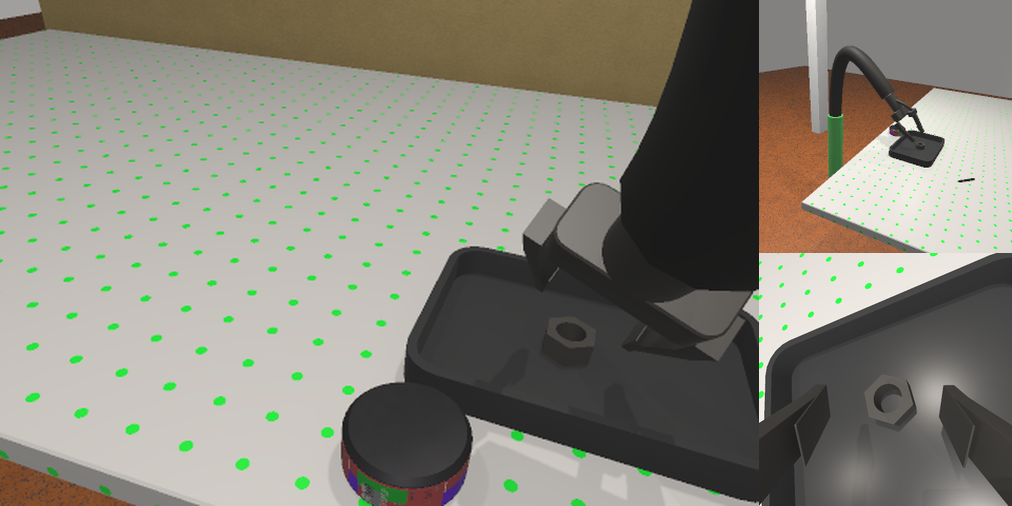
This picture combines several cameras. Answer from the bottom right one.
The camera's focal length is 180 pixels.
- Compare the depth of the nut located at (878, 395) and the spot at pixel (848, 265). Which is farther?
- The spot at pixel (848, 265)
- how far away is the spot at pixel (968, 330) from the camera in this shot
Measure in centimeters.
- Around 16.8 cm
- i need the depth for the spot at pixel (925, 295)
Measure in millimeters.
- Around 169 mm
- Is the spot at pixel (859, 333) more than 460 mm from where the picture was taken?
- No
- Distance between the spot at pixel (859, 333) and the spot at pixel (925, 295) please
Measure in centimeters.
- Around 7.8 cm
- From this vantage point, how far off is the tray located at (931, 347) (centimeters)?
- Around 17.4 cm
